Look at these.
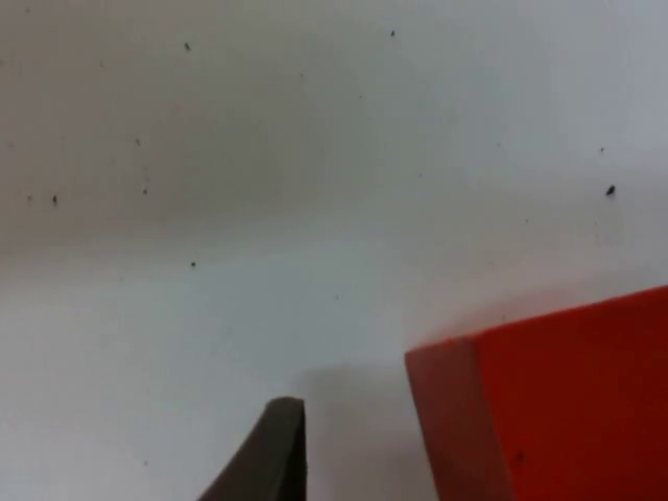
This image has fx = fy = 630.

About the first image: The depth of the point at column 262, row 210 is 148 millimeters.
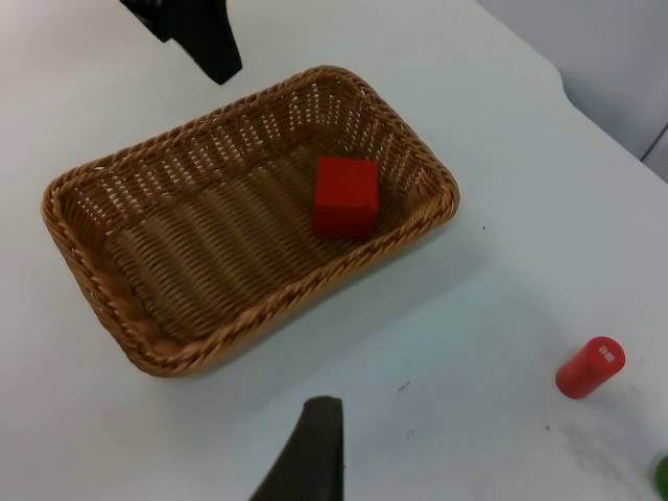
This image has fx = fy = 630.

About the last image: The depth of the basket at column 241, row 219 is 547 millimeters.
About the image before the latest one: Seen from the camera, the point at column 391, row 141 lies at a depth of 156 millimeters.
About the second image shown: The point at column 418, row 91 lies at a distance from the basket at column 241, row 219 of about 249 millimeters.
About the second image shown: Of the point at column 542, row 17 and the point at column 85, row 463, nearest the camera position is the point at column 85, row 463.
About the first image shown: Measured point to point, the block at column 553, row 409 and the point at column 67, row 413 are 96 millimeters apart.
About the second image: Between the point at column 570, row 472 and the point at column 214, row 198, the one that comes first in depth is the point at column 570, row 472.
